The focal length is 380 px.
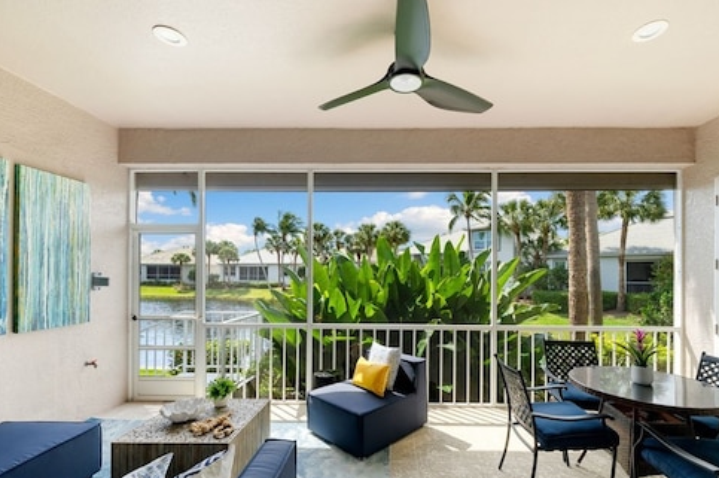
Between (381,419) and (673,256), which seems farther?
(673,256)

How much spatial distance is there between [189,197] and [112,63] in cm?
158

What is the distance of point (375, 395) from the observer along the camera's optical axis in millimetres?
2927

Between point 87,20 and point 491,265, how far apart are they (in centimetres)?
351

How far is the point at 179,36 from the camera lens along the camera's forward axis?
246 centimetres

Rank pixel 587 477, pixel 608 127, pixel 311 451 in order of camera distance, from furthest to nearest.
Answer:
pixel 608 127 → pixel 311 451 → pixel 587 477

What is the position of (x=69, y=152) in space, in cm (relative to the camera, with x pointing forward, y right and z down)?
(357, -243, -71)

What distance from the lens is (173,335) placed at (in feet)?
13.5

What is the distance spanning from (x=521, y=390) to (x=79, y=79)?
12.4 ft

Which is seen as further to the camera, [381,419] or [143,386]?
[143,386]

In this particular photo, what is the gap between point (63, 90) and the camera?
131 inches

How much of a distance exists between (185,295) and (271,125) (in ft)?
6.43

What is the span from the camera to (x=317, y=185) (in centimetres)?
411

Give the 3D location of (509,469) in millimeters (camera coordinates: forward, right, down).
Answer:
(2402, 1042, 1593)

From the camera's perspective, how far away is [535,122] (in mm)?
3555

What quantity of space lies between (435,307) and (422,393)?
1163mm

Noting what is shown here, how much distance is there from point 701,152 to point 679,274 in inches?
46.7

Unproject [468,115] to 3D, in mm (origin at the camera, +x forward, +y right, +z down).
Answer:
(3423, 994, -1091)

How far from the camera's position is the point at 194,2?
215cm

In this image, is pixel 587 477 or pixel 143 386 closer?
pixel 587 477

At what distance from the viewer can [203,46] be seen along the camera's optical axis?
101 inches

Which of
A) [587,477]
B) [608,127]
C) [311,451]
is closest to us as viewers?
[587,477]

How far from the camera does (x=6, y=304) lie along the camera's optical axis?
2885mm
